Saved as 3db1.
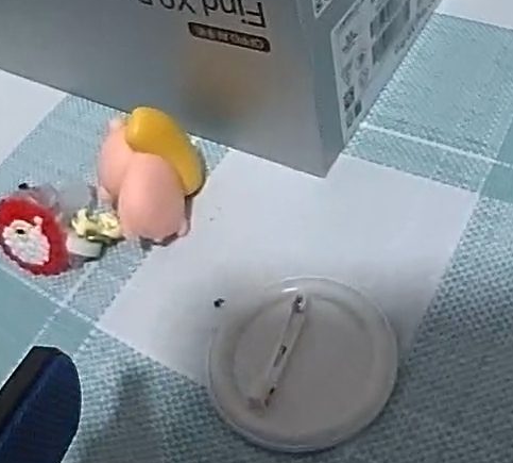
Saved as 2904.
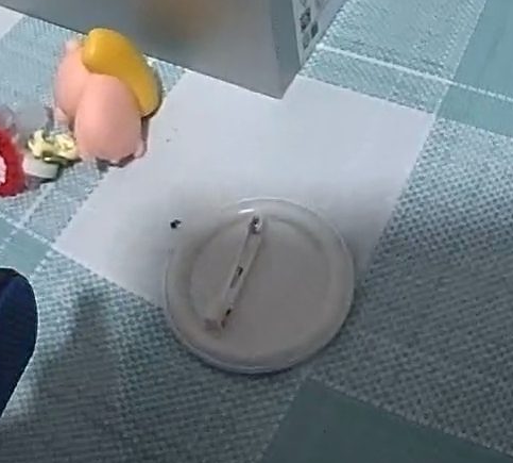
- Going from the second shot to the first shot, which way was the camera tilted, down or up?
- up
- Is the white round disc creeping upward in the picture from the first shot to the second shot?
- yes
